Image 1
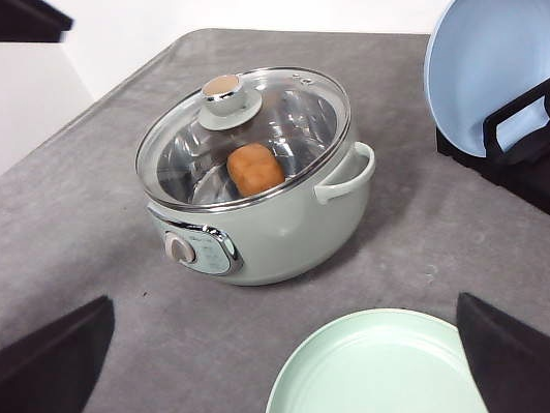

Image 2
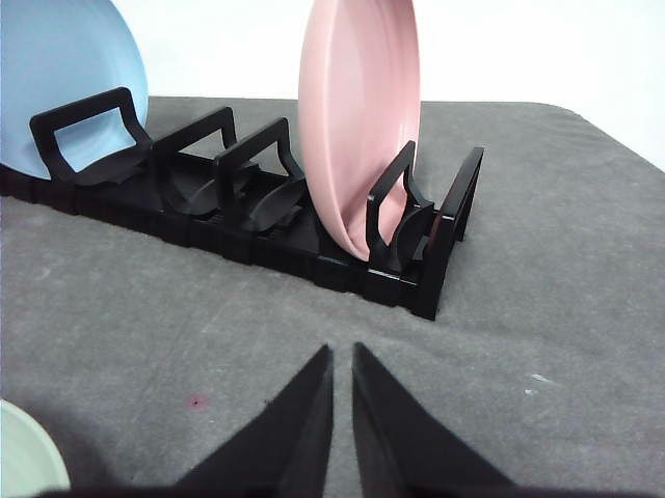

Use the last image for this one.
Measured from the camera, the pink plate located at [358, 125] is 0.354 m away.
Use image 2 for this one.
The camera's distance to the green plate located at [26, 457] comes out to 0.202 m.
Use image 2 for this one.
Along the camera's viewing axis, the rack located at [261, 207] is 0.369 m out.
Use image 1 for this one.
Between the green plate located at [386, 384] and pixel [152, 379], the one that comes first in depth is the green plate located at [386, 384].
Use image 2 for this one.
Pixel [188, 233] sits 0.358 m from the camera.
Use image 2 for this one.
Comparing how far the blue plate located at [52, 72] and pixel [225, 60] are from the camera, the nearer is the blue plate located at [52, 72].
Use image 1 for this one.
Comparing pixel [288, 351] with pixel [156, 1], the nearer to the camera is pixel [288, 351].
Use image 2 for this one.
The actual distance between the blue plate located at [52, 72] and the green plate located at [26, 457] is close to 0.353 m.
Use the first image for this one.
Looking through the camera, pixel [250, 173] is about 0.516 m away.
